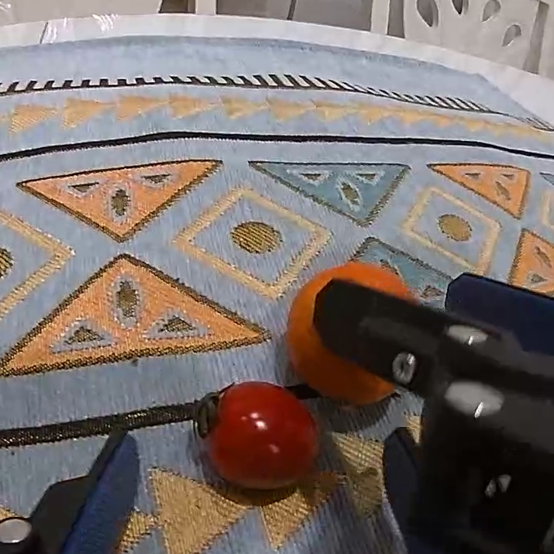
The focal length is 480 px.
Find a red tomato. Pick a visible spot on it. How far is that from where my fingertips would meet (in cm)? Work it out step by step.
Where the fingertips would meet: pixel (257, 443), depth ≈ 13.1 cm
Red tomato: pixel (259, 436), depth ≈ 11.2 cm
Forward = object depth - fingertip depth = 11.2 - 13.1 = -1.9 cm
Right of the fingertips ≈ 0.1 cm
Down from the fingertips ≈ -0.7 cm
Total distance = sqrt(forward^2 + right^2 + down^2) = sqrt((-1.9)^2 + 0.1^2 + (-0.7)^2) = 2.0 cm
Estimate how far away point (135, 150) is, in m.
0.196
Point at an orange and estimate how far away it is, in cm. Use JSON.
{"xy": [345, 383], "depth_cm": 13.1}
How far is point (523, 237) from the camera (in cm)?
21.9
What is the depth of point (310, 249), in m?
0.182
